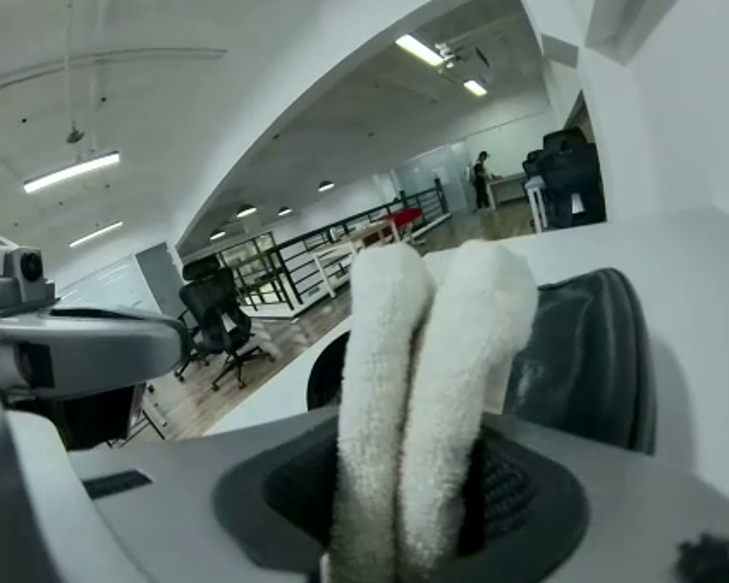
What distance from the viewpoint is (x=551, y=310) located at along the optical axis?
19.7cm

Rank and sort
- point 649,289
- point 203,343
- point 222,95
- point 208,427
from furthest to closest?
point 222,95, point 203,343, point 208,427, point 649,289

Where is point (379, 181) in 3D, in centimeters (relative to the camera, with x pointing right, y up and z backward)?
(27.9, 244.9, -548.8)

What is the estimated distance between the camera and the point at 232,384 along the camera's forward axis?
2.42 m

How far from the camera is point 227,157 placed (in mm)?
2960

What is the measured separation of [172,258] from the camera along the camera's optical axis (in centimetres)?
602.9

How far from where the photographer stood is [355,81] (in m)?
3.85

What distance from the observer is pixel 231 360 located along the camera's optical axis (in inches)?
102.12

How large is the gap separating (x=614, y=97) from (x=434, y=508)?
1576 millimetres

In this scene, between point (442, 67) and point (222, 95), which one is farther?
point (442, 67)

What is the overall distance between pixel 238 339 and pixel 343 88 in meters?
4.45

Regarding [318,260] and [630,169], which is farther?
[318,260]

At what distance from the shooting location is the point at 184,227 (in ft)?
16.55

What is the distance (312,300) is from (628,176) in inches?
149.17

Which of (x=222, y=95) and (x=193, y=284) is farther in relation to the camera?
(x=222, y=95)

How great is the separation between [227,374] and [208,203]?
2929mm

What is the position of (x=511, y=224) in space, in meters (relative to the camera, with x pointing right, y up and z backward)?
(2.386, 1.105, -3.723)

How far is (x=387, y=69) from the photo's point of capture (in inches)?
143.56

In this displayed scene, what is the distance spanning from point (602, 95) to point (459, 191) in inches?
194.49

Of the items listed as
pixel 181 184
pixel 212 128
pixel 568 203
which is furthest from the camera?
pixel 181 184

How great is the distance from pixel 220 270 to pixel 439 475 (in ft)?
8.31

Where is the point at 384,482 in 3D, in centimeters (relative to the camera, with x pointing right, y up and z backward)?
(0.4, -6.2, -7.4)

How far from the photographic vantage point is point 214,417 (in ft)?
6.52
